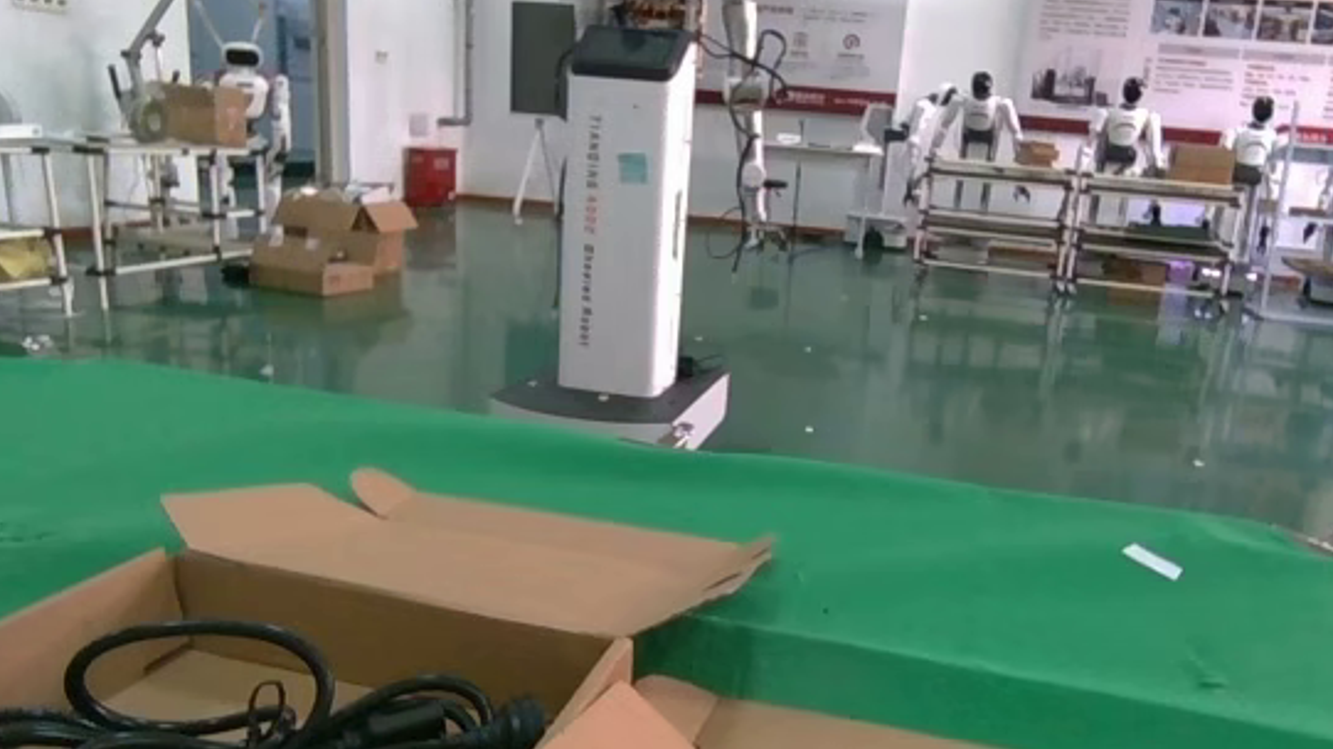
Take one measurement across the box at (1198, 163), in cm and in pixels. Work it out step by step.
Physical size: about 34.0 cm
Edge pixels: (1171, 161), (1232, 167)
Size in pixels = sqrt((1232 - 1171)^2 + (167 - 161)^2) = 61 px
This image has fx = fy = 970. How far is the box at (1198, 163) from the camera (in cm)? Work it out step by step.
Depth = focal length * physical size / size in pixels = 970 * 34.0 / 61 = 540.7 cm
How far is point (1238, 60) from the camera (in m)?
5.966
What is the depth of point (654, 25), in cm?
255.1
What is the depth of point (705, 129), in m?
6.291
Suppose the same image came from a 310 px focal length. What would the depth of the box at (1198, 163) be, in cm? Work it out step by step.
Depth = focal length * physical size / size in pixels = 310 * 34.0 / 61 = 172.8 cm
